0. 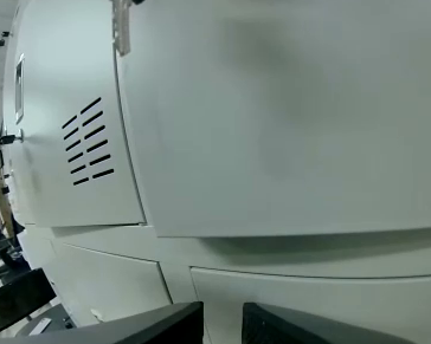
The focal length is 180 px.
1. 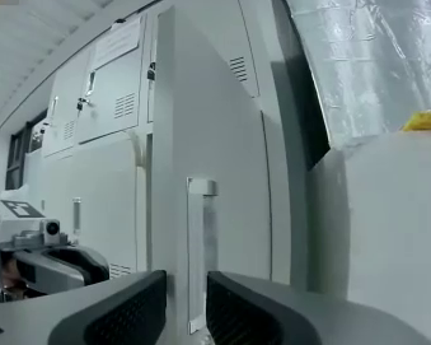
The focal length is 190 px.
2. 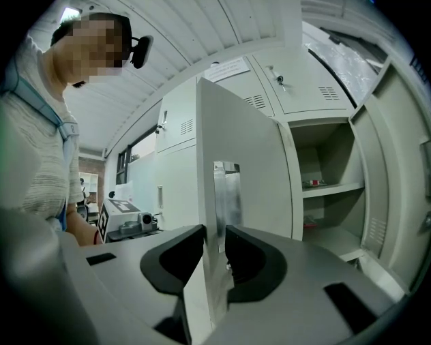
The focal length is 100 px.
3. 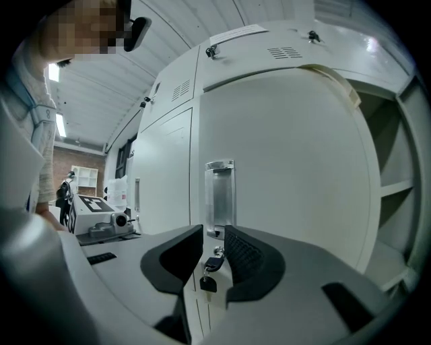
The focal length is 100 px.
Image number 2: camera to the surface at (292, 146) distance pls 244 millimetres
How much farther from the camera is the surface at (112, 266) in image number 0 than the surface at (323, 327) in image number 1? 106 millimetres
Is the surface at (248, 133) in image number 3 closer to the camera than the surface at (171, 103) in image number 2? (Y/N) Y
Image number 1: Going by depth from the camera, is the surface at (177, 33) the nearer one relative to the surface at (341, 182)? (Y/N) Y
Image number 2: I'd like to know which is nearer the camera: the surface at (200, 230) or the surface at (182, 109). The surface at (200, 230)
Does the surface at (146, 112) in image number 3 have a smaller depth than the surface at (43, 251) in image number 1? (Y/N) N
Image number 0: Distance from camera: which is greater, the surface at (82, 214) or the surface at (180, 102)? The surface at (82, 214)
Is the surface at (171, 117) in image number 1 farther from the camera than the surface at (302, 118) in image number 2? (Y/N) N
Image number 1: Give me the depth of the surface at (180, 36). 126 millimetres
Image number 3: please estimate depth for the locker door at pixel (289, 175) 105 millimetres
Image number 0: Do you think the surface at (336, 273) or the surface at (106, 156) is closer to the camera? The surface at (336, 273)
